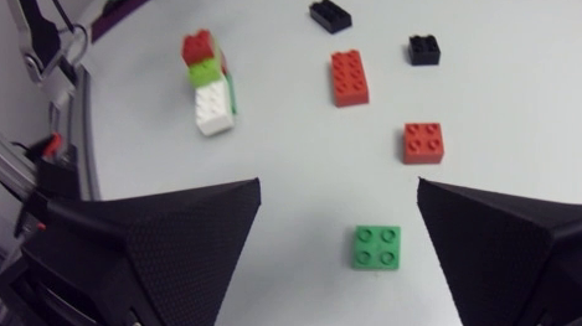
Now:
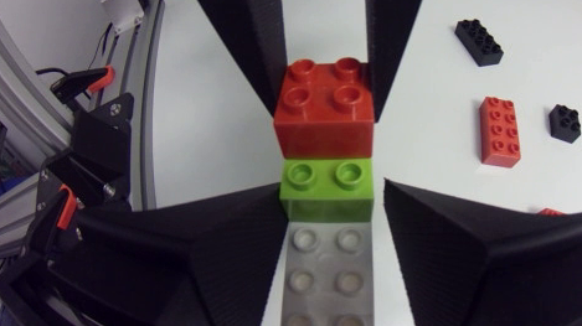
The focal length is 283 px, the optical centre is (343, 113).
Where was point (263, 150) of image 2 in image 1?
[169, 154]
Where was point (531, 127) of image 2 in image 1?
[387, 64]
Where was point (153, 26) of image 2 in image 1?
[83, 93]
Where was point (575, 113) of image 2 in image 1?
[431, 38]
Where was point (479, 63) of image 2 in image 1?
[331, 31]
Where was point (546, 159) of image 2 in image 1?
[406, 86]
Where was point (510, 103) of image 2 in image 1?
[354, 51]
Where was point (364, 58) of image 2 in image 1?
[234, 62]
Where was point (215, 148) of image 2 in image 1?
[138, 165]
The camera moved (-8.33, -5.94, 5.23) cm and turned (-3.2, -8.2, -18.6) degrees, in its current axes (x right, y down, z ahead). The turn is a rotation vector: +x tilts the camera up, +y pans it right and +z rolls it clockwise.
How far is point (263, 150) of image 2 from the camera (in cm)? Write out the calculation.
In image 1: (169, 154)
Lens distortion: too large to triangulate
Estimated depth ≈ 23.8 cm
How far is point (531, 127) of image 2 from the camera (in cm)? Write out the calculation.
In image 1: (387, 64)
Lens distortion: too large to triangulate
Estimated depth ≈ 24.4 cm
